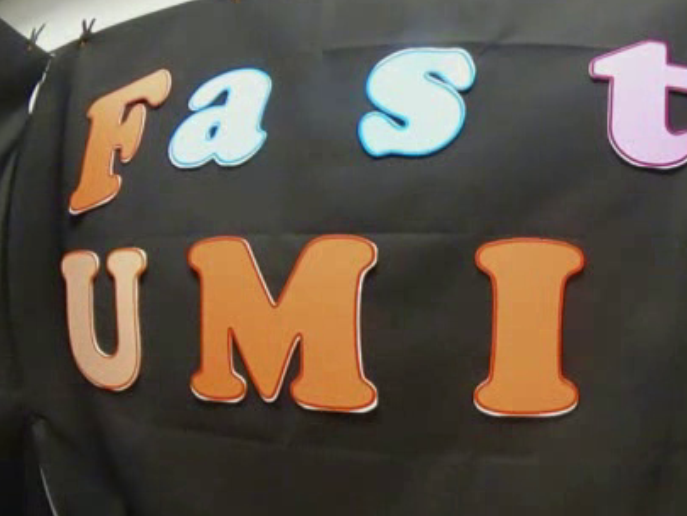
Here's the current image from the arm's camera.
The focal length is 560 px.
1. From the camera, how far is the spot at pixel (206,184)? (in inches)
Around 42.1in.
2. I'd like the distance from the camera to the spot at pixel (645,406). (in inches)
It's about 29.2in away.
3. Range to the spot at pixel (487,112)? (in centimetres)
It's roughly 90.6cm from the lens.
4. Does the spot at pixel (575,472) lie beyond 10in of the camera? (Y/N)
Y
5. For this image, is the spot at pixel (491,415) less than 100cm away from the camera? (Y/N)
Y
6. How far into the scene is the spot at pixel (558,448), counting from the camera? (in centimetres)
Roughly 78.0cm from the viewpoint.
